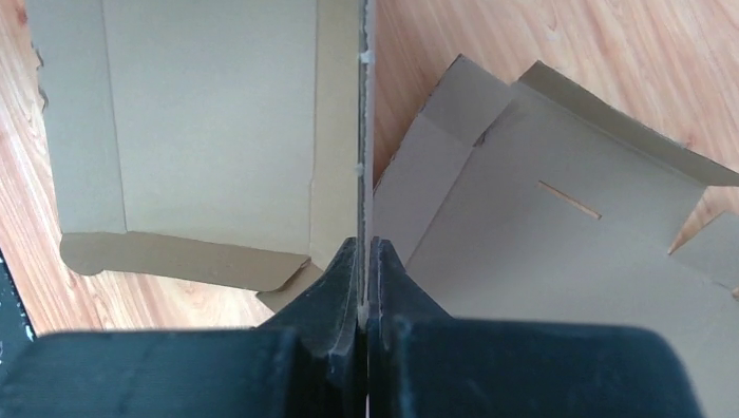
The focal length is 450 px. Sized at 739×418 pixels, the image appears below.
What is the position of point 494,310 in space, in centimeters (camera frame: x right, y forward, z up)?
(10.7, 39.3, -8.7)

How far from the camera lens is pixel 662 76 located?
1.213 ft

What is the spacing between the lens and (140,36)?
0.362m

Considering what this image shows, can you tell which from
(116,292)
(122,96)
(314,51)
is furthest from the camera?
(116,292)

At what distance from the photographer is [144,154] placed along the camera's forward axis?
38.7cm

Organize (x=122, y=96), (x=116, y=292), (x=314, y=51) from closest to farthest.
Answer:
(x=314, y=51), (x=122, y=96), (x=116, y=292)

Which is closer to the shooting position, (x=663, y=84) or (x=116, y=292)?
(x=663, y=84)

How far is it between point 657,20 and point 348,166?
281 millimetres

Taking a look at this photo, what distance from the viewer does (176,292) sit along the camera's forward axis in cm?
42.1

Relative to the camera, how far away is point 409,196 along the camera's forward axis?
394 mm

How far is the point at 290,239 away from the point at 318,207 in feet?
0.133

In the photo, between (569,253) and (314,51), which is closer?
(314,51)

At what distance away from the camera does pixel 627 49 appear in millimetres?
371

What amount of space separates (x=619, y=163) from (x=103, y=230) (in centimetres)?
45.2

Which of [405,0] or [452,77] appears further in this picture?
[405,0]

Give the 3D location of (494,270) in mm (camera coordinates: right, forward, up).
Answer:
(107, 391, -53)

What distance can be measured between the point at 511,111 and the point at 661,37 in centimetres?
13.5

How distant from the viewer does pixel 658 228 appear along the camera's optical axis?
14.77 inches

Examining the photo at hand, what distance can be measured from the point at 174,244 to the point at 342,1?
9.93 inches

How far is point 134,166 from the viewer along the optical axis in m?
0.390

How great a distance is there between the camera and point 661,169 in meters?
0.371

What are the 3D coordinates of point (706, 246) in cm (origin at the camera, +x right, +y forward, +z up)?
(26.7, 35.8, -3.0)

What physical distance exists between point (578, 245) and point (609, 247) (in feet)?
0.084
